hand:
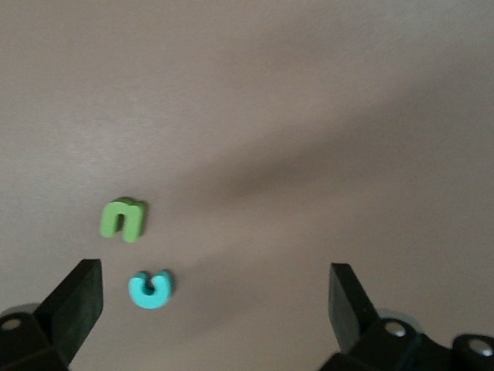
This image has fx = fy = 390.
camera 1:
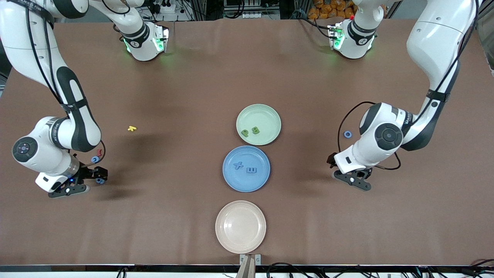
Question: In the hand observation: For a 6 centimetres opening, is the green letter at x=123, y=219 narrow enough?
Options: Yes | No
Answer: Yes

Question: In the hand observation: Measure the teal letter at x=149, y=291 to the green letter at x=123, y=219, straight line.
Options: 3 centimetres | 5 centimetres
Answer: 5 centimetres

